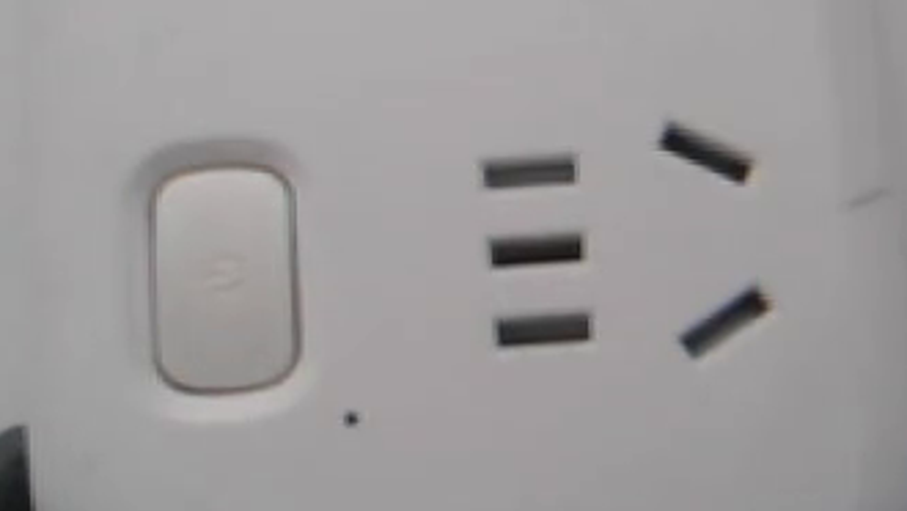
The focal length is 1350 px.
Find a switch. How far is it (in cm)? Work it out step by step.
Position in the image: (224, 221)
Opposite edges: (226, 168), (226, 391)
Size in pixels = 391 - 168 = 223 px
Real size ≈ 1.7 cm
Distance = focal length × real size / size in pixels = 1350 × 1.7 / 223 = 10.3 cm
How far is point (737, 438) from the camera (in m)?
0.10
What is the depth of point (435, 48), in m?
0.10
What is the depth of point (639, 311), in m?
0.10
